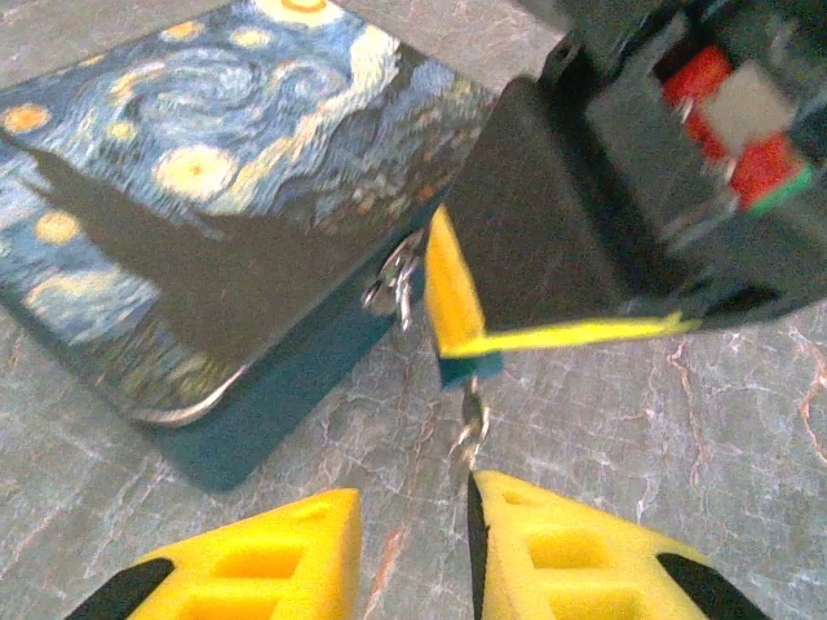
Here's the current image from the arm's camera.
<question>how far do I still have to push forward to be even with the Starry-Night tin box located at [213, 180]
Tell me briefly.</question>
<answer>I'd say 0.086 m.</answer>
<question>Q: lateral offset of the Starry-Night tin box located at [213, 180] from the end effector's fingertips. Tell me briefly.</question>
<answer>0.061 m left, roughly.</answer>
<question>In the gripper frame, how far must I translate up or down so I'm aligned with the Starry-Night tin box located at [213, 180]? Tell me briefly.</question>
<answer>Nudge it 0.041 m up.</answer>
